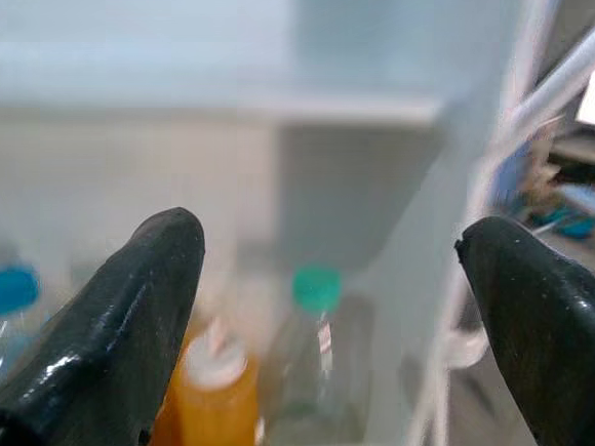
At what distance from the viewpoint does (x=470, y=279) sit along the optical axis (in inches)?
3.90

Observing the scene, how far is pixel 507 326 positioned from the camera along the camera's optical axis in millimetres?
82

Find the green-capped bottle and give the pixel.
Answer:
[311,349]

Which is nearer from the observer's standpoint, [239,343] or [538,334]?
[538,334]

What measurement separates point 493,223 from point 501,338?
2.6 centimetres

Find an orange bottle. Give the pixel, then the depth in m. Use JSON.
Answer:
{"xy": [216, 399], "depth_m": 0.249}

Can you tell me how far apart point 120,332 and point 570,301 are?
69 millimetres

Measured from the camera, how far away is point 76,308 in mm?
63

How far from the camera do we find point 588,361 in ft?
0.20

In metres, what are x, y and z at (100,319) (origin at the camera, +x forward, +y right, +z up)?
(0.061, -0.029, -0.014)

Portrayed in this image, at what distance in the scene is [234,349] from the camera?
26.3 cm

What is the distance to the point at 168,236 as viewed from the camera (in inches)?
3.30

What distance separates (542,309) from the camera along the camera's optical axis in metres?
0.07

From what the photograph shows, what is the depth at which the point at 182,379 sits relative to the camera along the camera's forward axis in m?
0.25

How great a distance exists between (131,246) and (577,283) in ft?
0.26

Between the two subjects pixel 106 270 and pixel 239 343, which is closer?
pixel 106 270

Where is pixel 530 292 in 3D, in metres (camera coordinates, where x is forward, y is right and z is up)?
(0.074, 0.042, -0.013)
